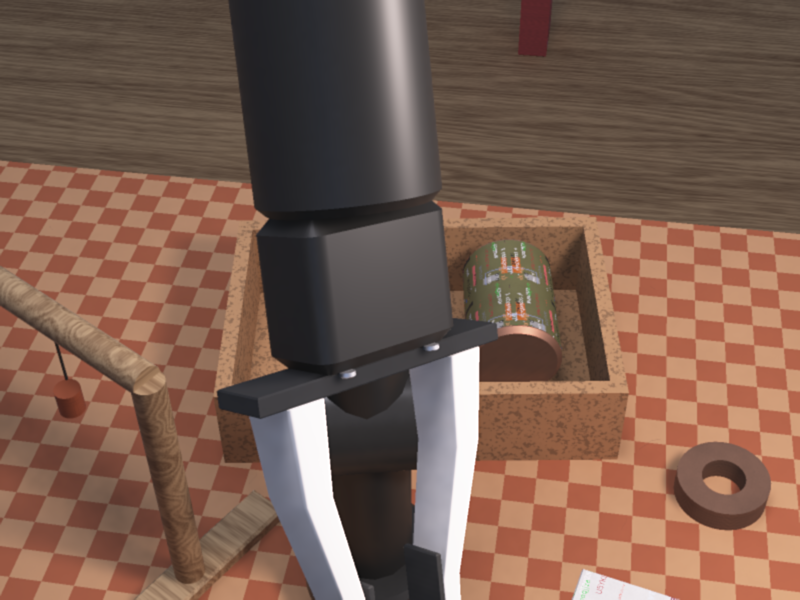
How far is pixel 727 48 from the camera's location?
9.019 ft

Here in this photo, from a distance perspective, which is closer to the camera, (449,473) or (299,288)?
(299,288)

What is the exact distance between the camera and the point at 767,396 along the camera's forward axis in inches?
38.41

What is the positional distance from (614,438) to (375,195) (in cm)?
61.5

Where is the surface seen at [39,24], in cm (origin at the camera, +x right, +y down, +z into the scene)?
(-84.7, -64.7, 286.3)

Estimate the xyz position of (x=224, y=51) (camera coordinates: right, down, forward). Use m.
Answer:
(-0.398, -0.564, 2.766)

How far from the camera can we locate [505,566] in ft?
2.825

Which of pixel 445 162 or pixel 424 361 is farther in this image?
pixel 445 162

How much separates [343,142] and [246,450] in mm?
619

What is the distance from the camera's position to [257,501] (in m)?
0.891

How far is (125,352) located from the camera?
0.719m

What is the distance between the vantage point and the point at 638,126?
8.311 feet

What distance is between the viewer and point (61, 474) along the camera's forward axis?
926mm

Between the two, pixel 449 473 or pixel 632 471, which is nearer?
pixel 449 473

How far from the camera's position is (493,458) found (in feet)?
3.049

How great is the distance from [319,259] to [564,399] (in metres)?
0.569

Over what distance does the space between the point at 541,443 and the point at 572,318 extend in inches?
6.23
